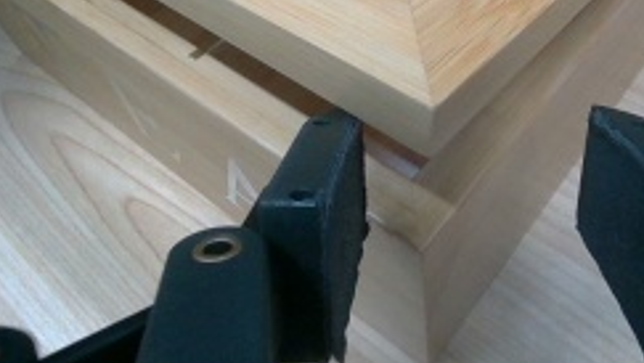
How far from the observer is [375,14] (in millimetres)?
90

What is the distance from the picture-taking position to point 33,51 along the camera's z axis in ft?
0.843

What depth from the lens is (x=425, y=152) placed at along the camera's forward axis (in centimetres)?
8.6

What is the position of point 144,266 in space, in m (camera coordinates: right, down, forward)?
(-0.058, 0.028, 0.207)

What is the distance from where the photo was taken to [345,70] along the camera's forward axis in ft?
0.281

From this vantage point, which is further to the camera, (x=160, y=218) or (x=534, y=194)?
(x=160, y=218)

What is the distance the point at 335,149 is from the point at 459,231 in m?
0.039

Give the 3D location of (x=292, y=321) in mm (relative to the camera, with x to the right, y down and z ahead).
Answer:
(-3, 18, 78)

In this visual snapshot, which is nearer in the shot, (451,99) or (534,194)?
(451,99)

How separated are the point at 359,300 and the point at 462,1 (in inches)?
3.98

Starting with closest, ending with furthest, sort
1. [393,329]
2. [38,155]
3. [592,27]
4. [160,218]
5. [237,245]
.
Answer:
[237,245] < [592,27] < [393,329] < [160,218] < [38,155]

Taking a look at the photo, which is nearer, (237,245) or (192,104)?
(237,245)

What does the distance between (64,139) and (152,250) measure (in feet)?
0.227

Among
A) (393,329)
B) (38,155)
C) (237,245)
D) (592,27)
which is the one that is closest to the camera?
(237,245)

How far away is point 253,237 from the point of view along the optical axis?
73mm

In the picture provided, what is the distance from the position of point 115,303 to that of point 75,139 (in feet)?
0.254

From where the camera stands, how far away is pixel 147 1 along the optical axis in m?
0.168

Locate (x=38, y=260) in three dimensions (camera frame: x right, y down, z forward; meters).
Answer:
(-0.094, 0.026, 0.215)

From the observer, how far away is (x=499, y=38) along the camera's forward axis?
0.278ft

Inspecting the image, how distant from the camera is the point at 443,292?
0.422 feet

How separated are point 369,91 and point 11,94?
0.749ft

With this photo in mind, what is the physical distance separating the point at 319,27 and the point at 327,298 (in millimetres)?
41

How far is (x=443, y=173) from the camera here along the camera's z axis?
102 millimetres
